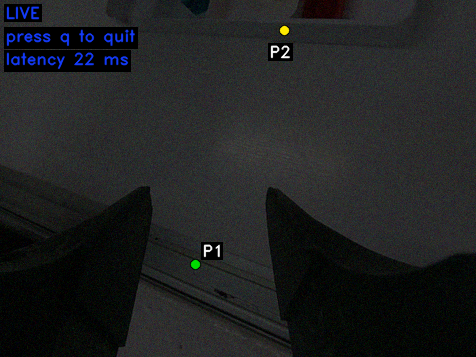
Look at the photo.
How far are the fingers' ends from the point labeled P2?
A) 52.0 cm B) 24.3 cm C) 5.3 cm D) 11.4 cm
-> B
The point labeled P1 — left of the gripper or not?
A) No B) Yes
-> B
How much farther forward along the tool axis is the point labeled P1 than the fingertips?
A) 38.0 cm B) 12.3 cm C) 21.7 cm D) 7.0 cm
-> D
